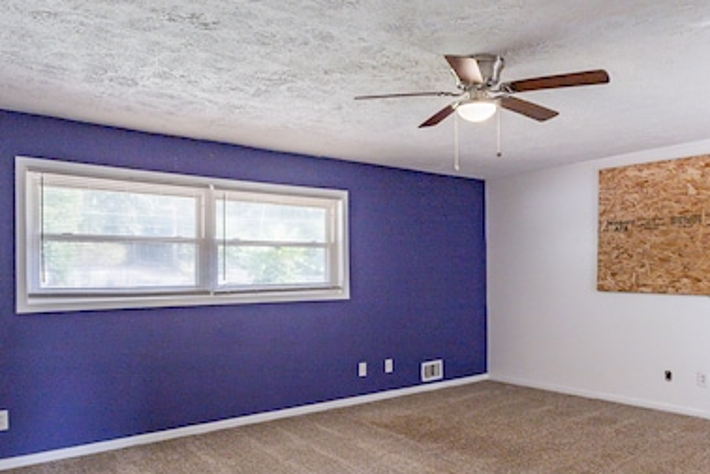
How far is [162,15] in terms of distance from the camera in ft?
8.52

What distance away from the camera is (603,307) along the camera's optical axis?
5.70 meters

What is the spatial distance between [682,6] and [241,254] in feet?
12.1

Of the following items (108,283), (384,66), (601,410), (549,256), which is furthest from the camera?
(549,256)

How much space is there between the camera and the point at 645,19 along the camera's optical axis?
264 centimetres

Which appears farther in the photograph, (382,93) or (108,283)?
(108,283)

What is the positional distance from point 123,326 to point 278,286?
1444mm

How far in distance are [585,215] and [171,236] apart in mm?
4162

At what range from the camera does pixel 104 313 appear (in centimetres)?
423

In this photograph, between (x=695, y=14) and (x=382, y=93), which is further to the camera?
(x=382, y=93)

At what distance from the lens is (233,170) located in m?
5.00

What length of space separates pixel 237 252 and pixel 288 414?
5.17 feet

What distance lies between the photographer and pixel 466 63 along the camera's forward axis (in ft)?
8.51

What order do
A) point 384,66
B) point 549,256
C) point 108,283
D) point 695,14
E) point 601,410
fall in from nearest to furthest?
point 695,14 < point 384,66 < point 108,283 < point 601,410 < point 549,256

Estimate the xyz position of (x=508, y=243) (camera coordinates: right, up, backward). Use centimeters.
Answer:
(184, -10, -669)

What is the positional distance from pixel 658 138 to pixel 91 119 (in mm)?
4669

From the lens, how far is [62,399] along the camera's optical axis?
3981 millimetres

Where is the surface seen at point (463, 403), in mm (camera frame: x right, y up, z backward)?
(1103, -1709, -5522)

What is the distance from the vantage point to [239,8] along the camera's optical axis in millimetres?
2519

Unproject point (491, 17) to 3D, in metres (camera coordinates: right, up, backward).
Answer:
(0.61, 0.97, -2.61)

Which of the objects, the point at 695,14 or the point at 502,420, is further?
the point at 502,420

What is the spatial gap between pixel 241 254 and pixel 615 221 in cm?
371

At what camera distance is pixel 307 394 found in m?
5.25
